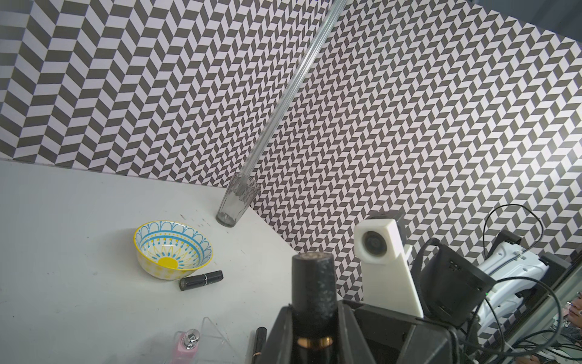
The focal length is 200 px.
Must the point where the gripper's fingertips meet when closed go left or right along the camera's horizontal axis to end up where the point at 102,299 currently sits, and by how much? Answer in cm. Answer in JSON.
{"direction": "left", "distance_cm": 28.0}

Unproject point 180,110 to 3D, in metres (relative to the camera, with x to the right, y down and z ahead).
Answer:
(-0.343, -0.212, 0.541)

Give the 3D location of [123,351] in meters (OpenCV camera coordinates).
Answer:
(-0.226, 0.176, 0.246)

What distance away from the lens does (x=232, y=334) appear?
34.5 cm

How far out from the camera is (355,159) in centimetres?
72.1

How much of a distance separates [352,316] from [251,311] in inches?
15.39

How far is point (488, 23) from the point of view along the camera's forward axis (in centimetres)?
58.8

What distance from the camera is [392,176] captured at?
0.674 metres

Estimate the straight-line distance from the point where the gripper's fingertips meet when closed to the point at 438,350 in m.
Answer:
0.097

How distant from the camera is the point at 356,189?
0.716 m

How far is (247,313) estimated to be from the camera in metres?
0.397

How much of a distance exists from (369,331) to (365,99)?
0.703 meters

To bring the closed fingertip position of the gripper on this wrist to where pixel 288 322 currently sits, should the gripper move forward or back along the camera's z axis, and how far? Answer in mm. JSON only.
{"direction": "back", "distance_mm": 17}

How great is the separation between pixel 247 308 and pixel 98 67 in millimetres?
519

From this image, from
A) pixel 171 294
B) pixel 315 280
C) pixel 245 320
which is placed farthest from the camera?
pixel 245 320

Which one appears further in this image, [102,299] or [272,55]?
[272,55]

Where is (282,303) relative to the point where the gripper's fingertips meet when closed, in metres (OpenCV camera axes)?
(-0.062, 0.186, 0.384)

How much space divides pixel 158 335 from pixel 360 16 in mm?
975

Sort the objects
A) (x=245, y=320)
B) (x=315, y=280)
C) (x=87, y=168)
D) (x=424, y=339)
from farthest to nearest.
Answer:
(x=87, y=168)
(x=245, y=320)
(x=424, y=339)
(x=315, y=280)

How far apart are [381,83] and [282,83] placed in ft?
1.186

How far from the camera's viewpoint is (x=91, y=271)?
295mm

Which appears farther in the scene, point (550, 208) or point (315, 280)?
point (550, 208)

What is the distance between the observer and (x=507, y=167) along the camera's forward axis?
56.2 cm

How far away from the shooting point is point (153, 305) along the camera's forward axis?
307mm

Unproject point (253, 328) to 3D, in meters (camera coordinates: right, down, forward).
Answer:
(-0.103, 0.231, 0.378)

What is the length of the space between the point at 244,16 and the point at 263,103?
25.1cm

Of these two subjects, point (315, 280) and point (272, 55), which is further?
point (272, 55)
